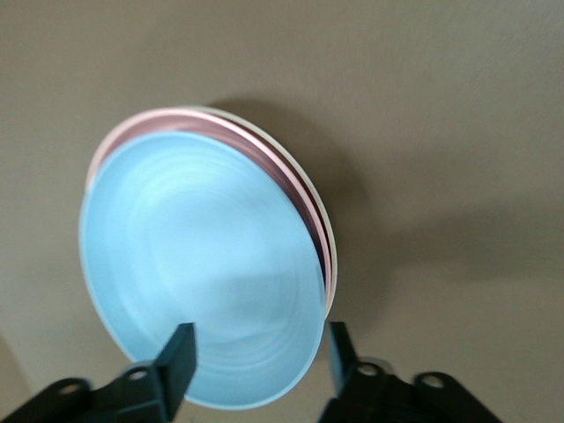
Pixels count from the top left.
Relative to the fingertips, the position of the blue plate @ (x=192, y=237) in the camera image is higher.
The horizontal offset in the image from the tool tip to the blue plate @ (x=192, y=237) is 6 cm left.
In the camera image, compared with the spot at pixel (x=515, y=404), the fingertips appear higher.
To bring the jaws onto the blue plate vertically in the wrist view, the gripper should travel 3 cm up.
